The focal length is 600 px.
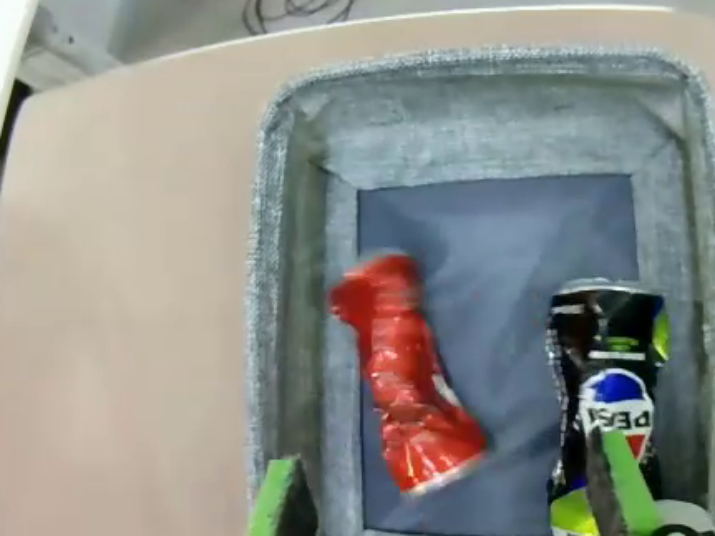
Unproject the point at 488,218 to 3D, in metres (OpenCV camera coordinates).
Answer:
(0.074, -0.029, 0.335)

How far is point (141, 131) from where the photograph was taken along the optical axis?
44.4cm

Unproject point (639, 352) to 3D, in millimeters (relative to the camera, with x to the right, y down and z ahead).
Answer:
(133, 39, 261)

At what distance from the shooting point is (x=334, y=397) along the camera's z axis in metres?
0.34

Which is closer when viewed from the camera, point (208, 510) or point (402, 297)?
point (402, 297)

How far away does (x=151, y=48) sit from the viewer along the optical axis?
1.62 meters

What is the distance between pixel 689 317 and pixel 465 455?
0.439 feet

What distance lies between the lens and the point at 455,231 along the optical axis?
0.34 metres

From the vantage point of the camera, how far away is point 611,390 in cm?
26.0

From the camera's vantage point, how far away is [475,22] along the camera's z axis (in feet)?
1.21

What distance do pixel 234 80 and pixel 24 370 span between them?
0.945 feet

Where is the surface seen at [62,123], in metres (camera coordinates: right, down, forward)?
(-0.262, -0.129, 0.481)

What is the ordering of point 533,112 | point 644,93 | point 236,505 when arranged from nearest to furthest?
1. point 644,93
2. point 533,112
3. point 236,505

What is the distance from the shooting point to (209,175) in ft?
1.36

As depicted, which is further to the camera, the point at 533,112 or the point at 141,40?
the point at 141,40

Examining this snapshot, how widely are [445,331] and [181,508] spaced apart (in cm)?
21.7

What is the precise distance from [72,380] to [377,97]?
31.0 cm

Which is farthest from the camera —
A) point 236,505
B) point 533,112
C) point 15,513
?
point 15,513

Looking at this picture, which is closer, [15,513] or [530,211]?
[530,211]

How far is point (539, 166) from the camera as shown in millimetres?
329

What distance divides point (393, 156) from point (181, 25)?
1494 millimetres

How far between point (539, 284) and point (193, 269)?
0.23 meters

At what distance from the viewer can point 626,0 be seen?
1185 millimetres
